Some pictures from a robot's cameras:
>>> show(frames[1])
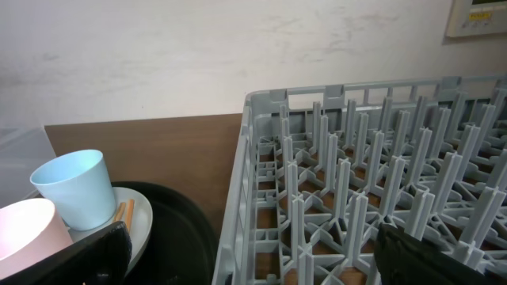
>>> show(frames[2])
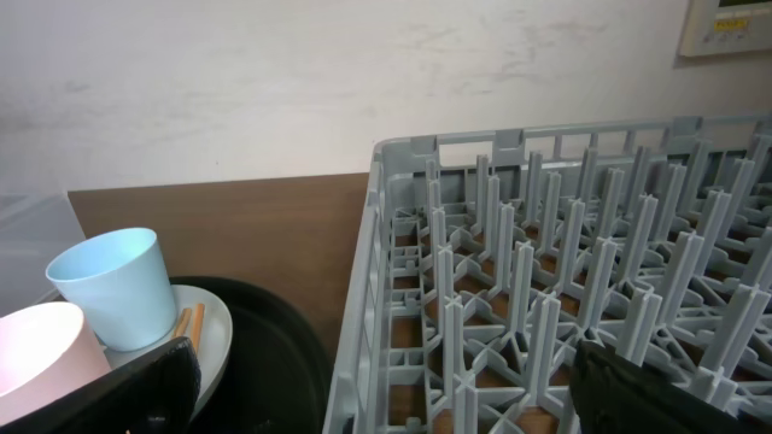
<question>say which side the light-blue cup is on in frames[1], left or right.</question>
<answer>left</answer>
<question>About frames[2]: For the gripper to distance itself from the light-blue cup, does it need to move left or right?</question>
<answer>right</answer>
